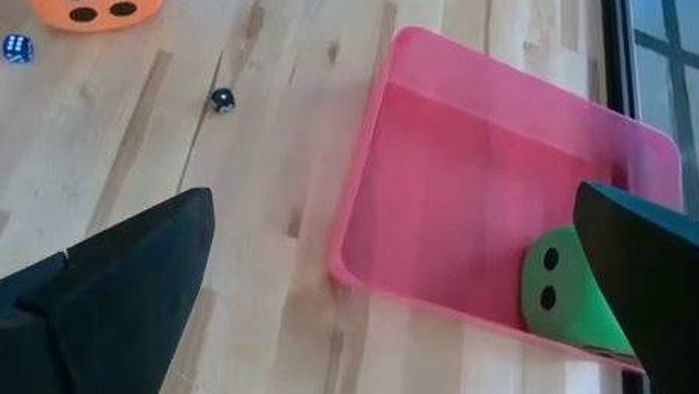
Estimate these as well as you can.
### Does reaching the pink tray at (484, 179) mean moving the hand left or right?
Right

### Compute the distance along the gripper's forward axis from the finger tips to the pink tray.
27.7 cm

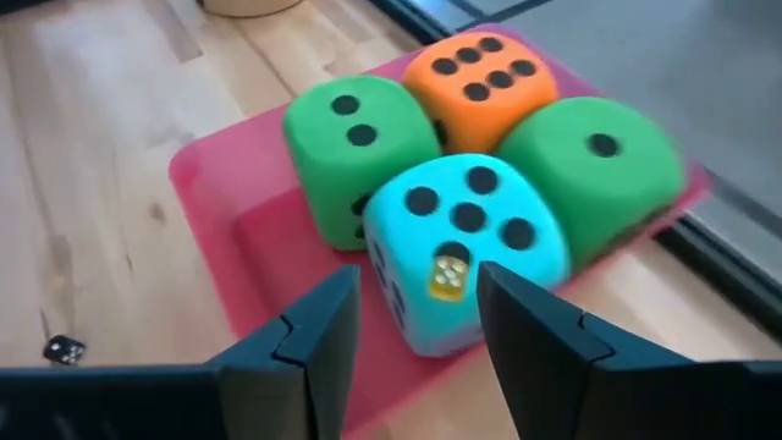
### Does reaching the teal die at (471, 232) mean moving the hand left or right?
Right

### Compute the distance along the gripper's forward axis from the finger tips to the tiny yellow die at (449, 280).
5.3 cm

